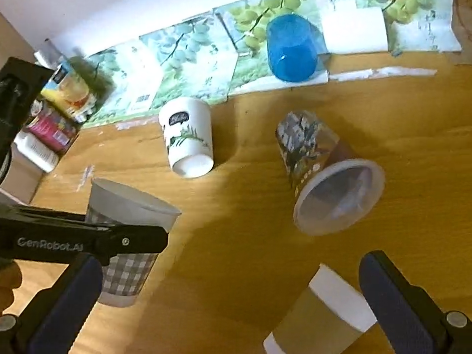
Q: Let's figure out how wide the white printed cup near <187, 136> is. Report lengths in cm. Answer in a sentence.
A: The white printed cup near <187, 136> has a width of 5.9 cm.
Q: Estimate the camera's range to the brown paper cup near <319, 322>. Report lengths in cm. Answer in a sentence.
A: The distance between the lens and the brown paper cup near <319, 322> is 19.5 cm.
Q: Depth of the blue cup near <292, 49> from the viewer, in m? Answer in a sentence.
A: In this image, the depth of the blue cup near <292, 49> is roughly 0.382 m.
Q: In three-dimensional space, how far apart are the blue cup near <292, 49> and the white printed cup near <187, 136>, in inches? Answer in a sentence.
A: The blue cup near <292, 49> and the white printed cup near <187, 136> sit about 7.0 in from each other.
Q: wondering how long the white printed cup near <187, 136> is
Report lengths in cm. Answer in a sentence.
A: Along its longest axis, the white printed cup near <187, 136> measures 10.4 cm.
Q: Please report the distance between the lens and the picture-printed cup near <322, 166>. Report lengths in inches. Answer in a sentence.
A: The picture-printed cup near <322, 166> is at a depth of 9.4 in.
